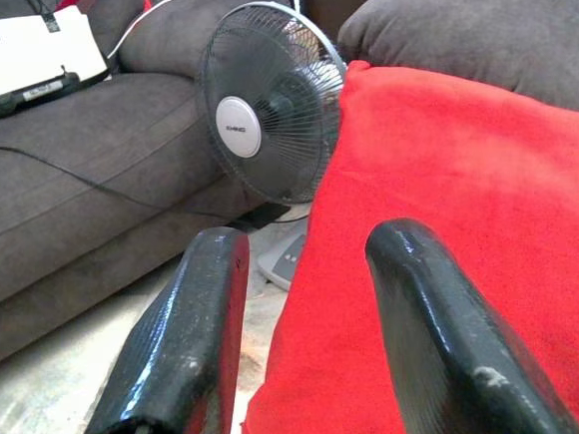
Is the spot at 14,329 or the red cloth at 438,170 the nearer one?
The red cloth at 438,170, I think.

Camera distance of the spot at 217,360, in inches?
About 2.3 in from the camera.

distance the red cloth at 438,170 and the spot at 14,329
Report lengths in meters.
0.824 m or so.

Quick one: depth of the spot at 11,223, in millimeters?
That's 685 mm.

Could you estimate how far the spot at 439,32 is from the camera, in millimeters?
The depth is 414 mm.

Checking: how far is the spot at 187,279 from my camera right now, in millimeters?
Somewhere near 71 mm.

